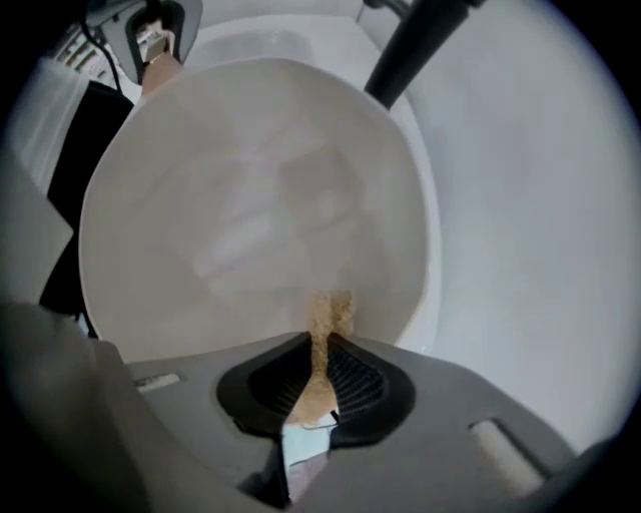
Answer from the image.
The estimated depth of the pan at pixel (x=250, y=200) from the camera is 145 mm.
The segment joining the pan at pixel (x=250, y=200) and pixel (x=444, y=327) has a length of 284 mm.
The depth of pixel (x=304, y=120) is 128 mm.
The distance from the camera to pixel (x=337, y=145) comes out to 138 mm.
Pixel (x=444, y=327) is at a depth of 159 mm.
